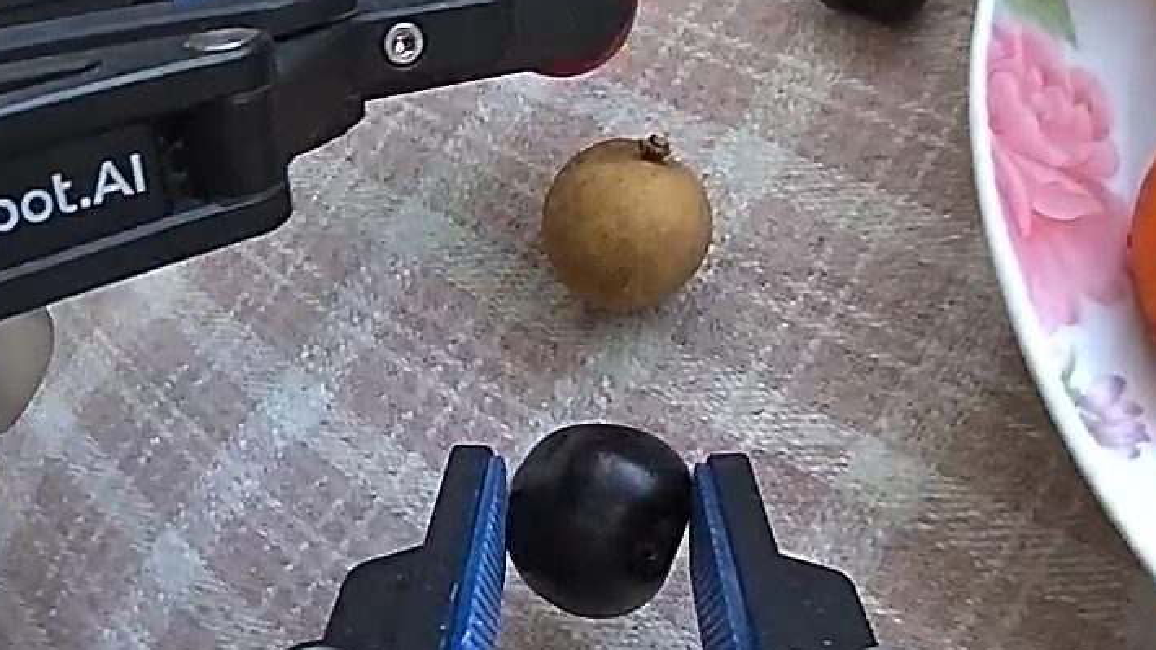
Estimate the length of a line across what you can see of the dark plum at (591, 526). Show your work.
True size: about 2.5 cm
Edges: (563, 610), (625, 425)
Apparent size = sqrt((625 - 563)^2 + (610 - 425)^2) = 195 px
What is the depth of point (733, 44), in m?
0.187
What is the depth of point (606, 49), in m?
0.142
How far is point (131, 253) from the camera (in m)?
0.083
